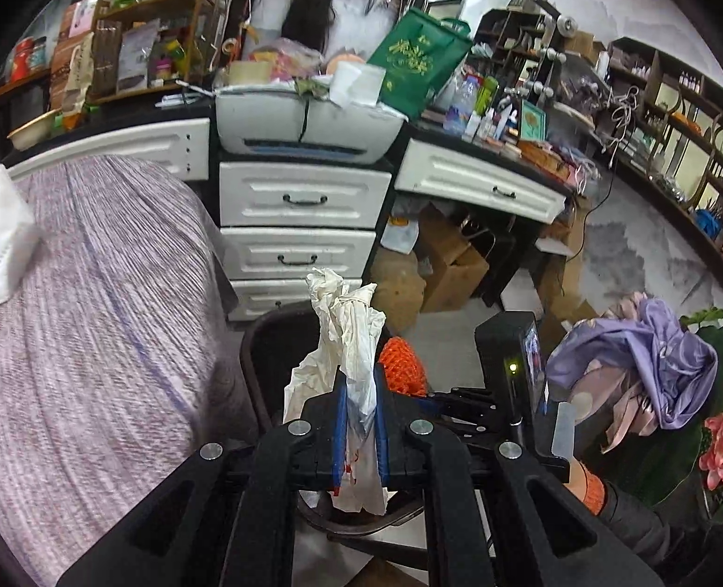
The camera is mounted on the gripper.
Input: How far back from the lens is point [373, 88]?
Output: From the lens, point [373, 88] is about 50.4 centimeters away.
Input: How far does the dark trash bin at pixel [267, 341] lie from the point of view of this shot?
Output: The estimated depth of the dark trash bin at pixel [267, 341] from the camera is 38.1 centimeters.
Input: ok so point [559, 456] and point [306, 112], which one is further away from the camera in this shot
Output: Of point [559, 456] and point [306, 112], the one with the larger depth is point [306, 112].
Input: does the crumpled white paper wrapper at pixel [348, 331] sit closer to the lens than point [600, 262] does
Reply YES or NO.
Output: YES
